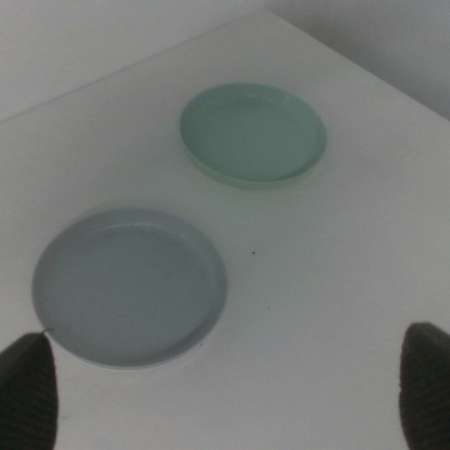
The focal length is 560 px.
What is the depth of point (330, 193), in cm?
66.0
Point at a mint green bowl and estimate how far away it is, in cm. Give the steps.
Position in the image: (251, 129)
Edges: (181, 135), (325, 135)
Size in pixels = 325 - 181 = 144 px
Real size ≈ 17.8 cm
Depth = focal length * real size / size in pixels = 560 * 17.8 / 144 = 69.2 cm
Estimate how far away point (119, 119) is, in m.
0.717
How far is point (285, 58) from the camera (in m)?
0.820
